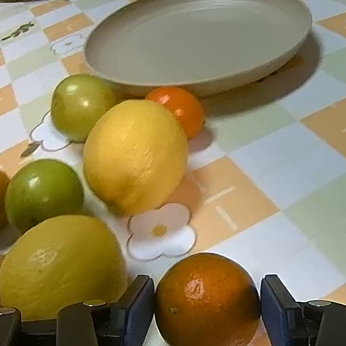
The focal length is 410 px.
Query: I'd like the distance from the camera to the big yellow lemon at (x=136, y=156).
Result: 20.2cm.
Query: gripper aperture needed for the big yellow lemon at (x=136, y=156)?
Result: 6.0cm.
